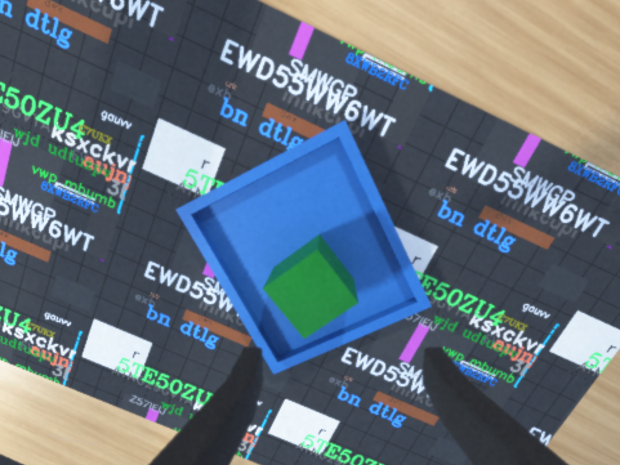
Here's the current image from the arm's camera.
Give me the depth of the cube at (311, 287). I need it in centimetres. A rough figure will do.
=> 19 centimetres
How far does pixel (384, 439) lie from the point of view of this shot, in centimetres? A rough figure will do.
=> 25 centimetres
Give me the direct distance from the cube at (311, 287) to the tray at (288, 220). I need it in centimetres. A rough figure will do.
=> 5 centimetres
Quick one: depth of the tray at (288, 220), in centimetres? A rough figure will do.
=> 22 centimetres
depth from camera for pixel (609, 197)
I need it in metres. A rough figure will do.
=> 0.21 metres
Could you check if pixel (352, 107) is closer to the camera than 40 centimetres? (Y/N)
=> Y
